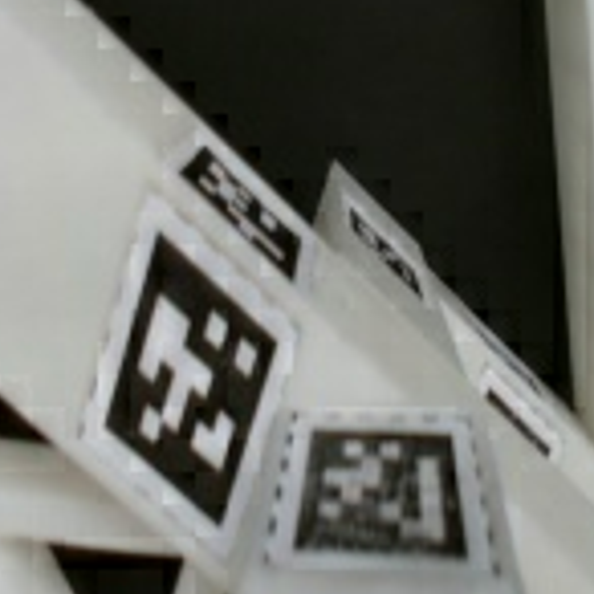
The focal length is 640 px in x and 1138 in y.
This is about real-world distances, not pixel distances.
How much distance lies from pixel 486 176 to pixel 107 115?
12.7 centimetres

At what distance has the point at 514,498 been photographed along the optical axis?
10.2cm

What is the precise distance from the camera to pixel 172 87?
18.7 centimetres

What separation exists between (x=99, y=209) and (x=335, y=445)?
0.129 ft

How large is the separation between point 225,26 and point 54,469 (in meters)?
0.10

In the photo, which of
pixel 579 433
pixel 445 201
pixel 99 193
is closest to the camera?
pixel 99 193

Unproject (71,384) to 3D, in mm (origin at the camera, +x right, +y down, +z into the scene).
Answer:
(-33, 7, 97)

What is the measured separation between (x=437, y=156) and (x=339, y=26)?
1.40 inches

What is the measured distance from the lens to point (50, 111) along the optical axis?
9.2 cm

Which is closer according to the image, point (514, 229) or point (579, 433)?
point (579, 433)

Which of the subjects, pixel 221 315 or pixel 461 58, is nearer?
pixel 221 315

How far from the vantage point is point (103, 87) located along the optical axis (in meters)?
0.10

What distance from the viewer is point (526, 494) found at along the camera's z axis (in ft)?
0.35

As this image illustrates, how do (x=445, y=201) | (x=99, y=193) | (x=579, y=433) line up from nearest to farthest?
(x=99, y=193) < (x=579, y=433) < (x=445, y=201)

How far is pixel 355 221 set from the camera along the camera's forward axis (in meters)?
0.15

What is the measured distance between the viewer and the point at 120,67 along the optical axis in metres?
0.11

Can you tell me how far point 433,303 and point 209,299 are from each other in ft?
0.24

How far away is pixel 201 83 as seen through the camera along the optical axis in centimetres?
18.6

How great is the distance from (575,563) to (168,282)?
6.9cm

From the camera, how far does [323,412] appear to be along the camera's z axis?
9.3 centimetres

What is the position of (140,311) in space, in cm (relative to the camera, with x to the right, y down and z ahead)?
(-2.3, 0.1, 9.5)

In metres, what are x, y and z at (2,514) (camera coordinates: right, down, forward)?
(-0.050, 0.021, 0.112)

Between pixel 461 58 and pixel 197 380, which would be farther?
pixel 461 58
